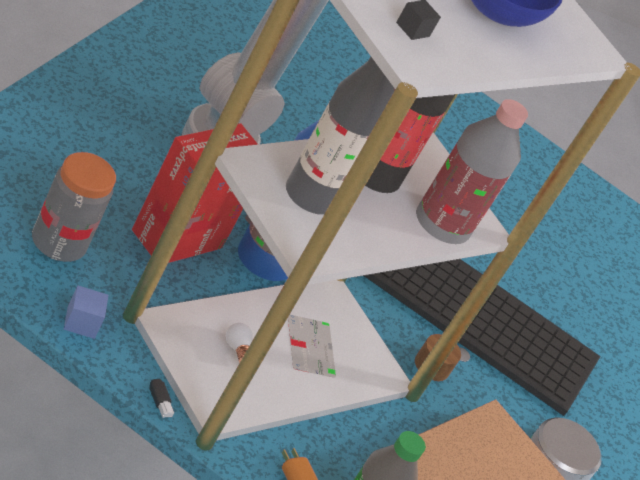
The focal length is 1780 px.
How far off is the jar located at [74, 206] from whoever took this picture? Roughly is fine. About 2.0 m.
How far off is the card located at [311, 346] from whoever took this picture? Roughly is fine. About 2.1 m.
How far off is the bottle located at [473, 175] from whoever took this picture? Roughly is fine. About 1.8 m.
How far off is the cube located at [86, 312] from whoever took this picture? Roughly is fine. About 2.0 m.
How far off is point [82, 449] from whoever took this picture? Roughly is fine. About 2.9 m.
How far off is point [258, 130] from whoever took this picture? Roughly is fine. About 2.2 m.
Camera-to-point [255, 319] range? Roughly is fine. About 2.1 m.
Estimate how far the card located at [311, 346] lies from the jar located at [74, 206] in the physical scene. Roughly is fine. About 0.3 m.
